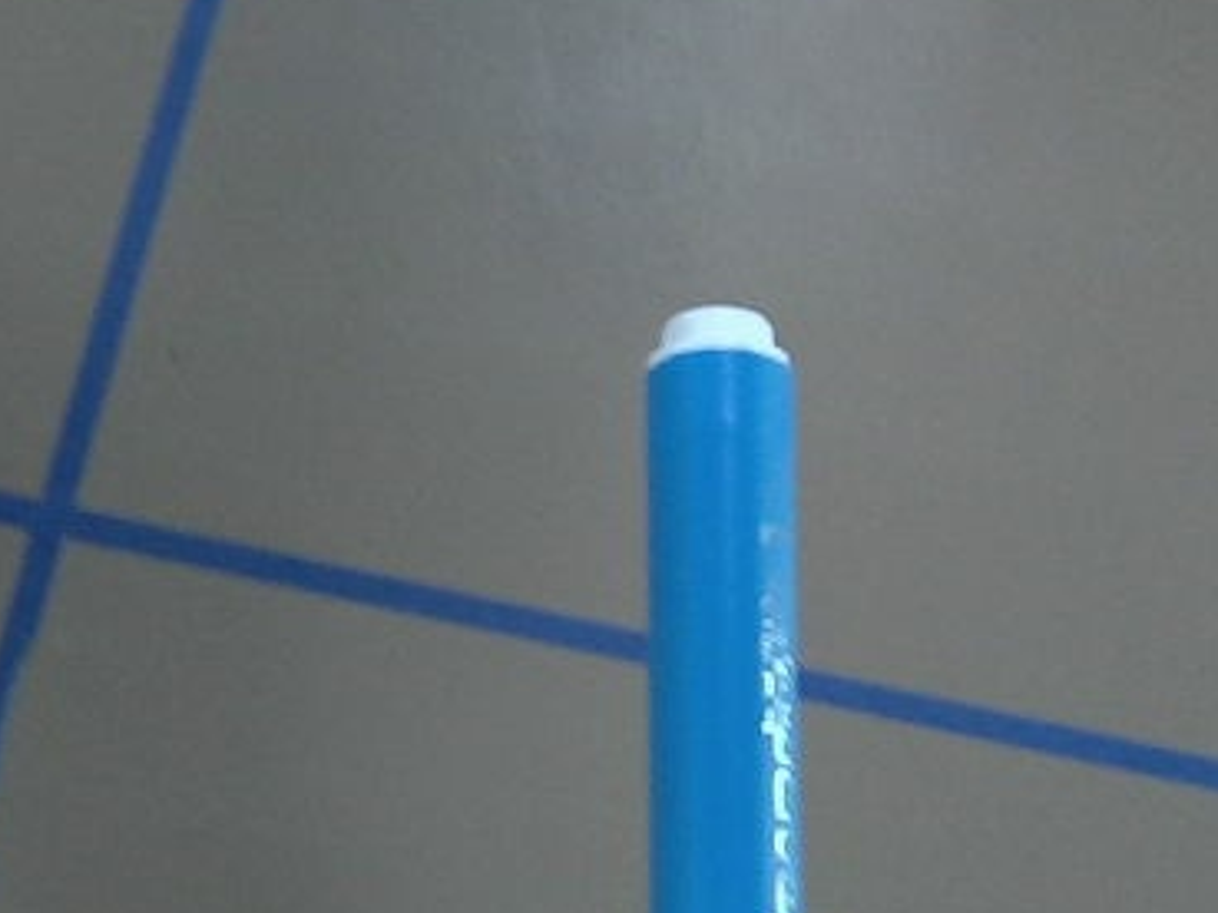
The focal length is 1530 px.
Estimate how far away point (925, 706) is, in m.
0.460
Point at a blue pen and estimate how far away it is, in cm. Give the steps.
Pixel: (723, 666)
Edge pixels: (654, 845), (800, 842)
Size in the image = √((800 - 654)² + (845 - 842)²) = 146 px
Physical size ≈ 1.4 cm
Depth = focal length × physical size / size in the image = 1530 × 1.4 / 146 = 14.7 cm
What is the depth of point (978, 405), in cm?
46.7
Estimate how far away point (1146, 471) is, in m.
0.472
